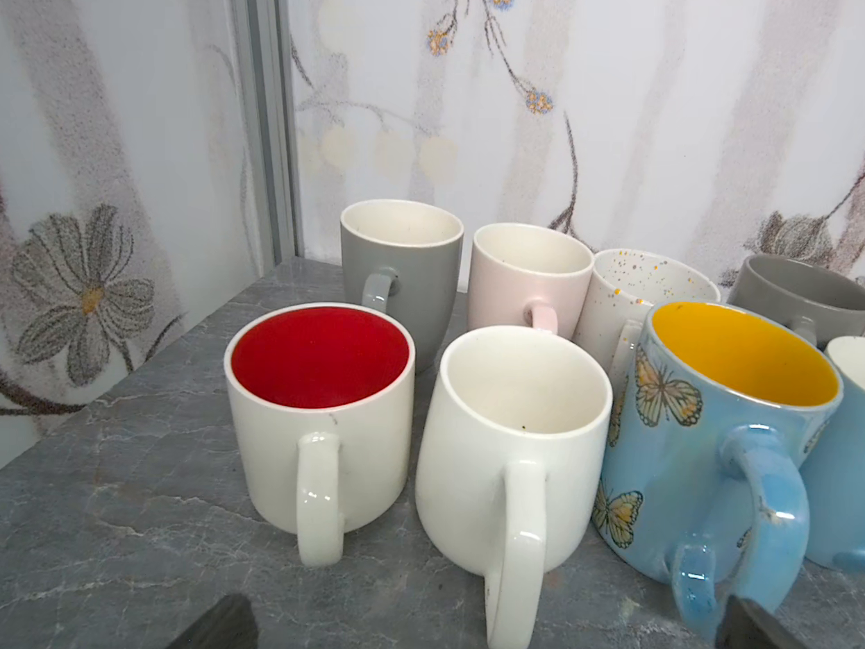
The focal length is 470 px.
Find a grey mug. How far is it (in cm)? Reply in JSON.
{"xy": [400, 224], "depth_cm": 33.6}
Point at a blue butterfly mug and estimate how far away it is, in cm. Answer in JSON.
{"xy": [728, 398], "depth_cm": 17.6}
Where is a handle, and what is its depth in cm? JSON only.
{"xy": [515, 583], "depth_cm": 16.4}
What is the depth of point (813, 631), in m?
0.224
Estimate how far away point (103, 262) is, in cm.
31.3
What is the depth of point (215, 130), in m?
0.397
